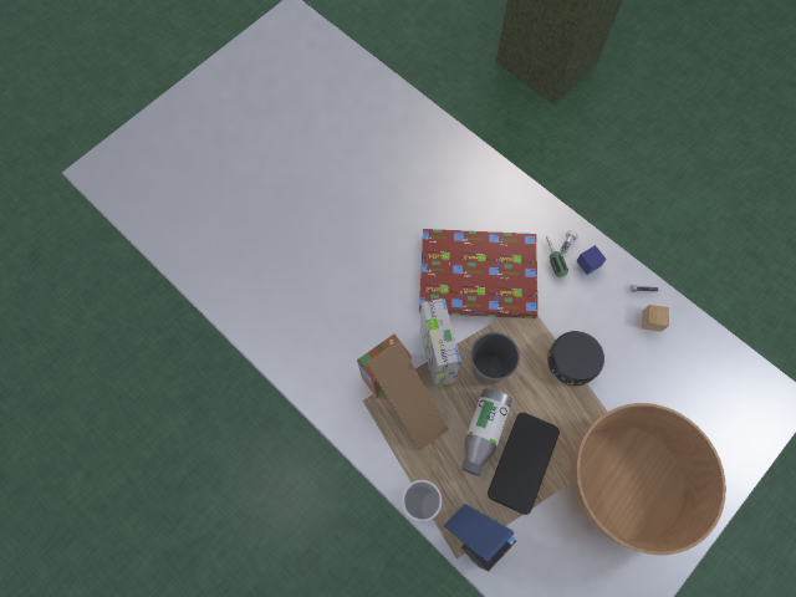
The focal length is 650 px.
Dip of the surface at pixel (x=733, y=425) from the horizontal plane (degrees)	0
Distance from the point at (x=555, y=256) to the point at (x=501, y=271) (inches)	3.8
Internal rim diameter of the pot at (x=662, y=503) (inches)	7.7
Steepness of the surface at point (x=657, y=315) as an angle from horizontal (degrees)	0
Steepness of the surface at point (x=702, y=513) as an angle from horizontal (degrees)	82
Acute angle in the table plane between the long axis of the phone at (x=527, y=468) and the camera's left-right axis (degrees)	66
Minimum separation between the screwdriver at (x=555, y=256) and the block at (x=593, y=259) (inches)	0.9
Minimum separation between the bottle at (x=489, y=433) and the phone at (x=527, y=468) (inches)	0.7
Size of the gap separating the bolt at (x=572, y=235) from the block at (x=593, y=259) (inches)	0.8
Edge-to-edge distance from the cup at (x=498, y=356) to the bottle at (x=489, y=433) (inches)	0.4
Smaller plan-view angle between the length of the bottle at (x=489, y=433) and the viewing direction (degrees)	24
